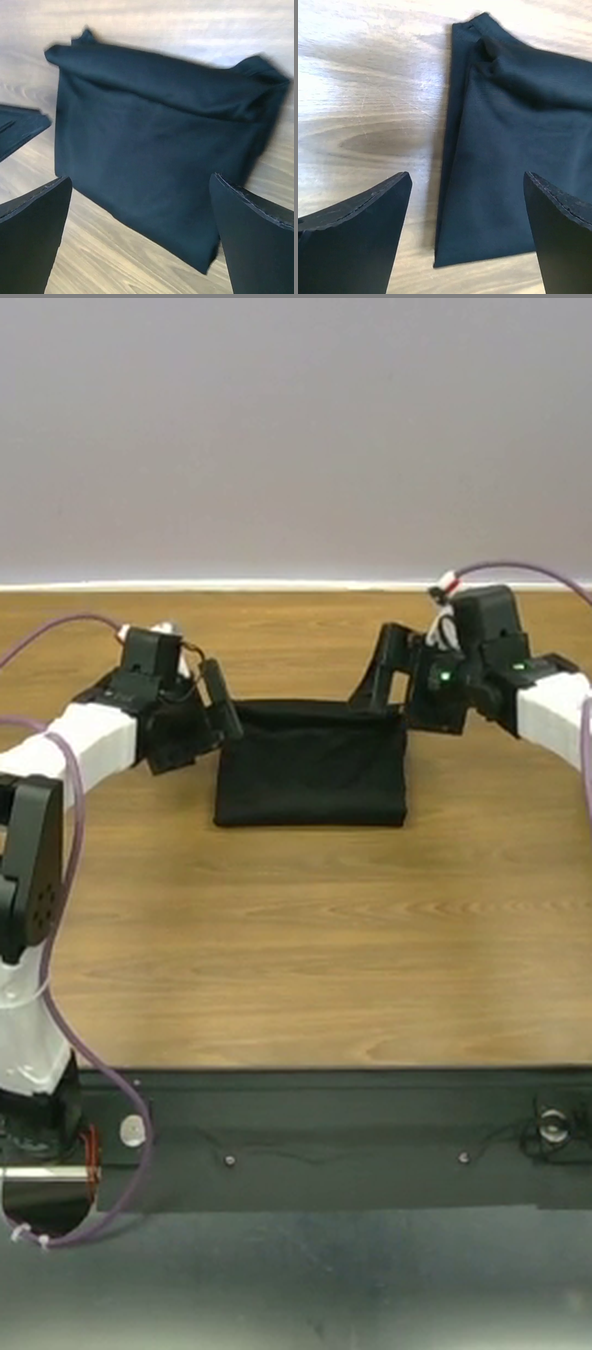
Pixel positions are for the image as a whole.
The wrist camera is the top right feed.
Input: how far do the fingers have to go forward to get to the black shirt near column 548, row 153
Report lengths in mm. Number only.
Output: 56
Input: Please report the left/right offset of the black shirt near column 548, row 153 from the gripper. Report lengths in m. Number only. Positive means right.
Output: 0.073
